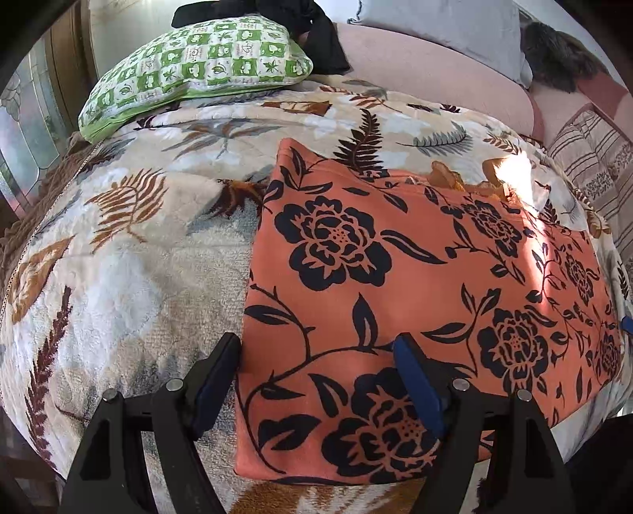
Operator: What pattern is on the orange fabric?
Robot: It has black flowers with leafy vines.
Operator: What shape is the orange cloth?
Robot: Roughly rectangular
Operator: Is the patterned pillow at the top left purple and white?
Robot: No, it's green and white
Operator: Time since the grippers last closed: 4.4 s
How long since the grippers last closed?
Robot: 4.4 s
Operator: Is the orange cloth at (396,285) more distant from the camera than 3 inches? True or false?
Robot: True.
